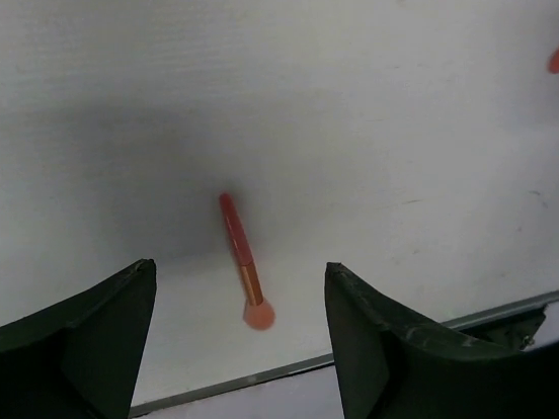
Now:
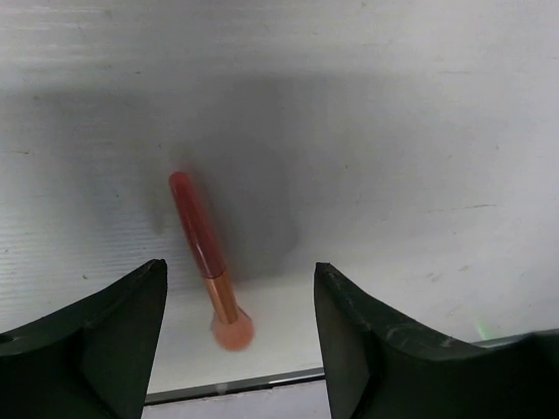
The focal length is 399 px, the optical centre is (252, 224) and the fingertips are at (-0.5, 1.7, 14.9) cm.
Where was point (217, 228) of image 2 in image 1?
[245, 228]
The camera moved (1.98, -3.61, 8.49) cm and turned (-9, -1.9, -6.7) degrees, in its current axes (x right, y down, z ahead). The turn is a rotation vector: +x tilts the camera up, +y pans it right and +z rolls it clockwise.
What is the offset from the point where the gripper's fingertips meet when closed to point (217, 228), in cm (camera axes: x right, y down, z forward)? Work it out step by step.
Same point in image 1: (245, 228)
Lens distortion: small
With the camera's turn undone = (245, 228) rotated by (9, 1.9, 6.7) degrees = (261, 165)
Disparity in y = 165 - 228 = -63 px
Pixels from centre = 165 - 224 = -59 px
Depth = (focal length * move down - pixels from centre * move ahead) / disparity = (399 * (-3.61) - (-59) * 8.49) / (-63) = (-1440.39 - (-500.91)) / (-63) = -939.48 / (-63) = 14.9 cm
Right of the camera = (x - centre x) * depth / focal length = (217 - 252) * 14.9 / 399 = -1.3 cm
Down from the camera = (y - centre y) * depth / focal length = (228 - 224) * 14.9 / 399 = 0.1 cm
From the fingertips = (right, down, depth) - fingertips = (-1.3, 0.1, 14.9) - (-0.5, 1.7, 14.9) = (-0.8, -1.6, 0.0) cm
Between the fingers? maybe
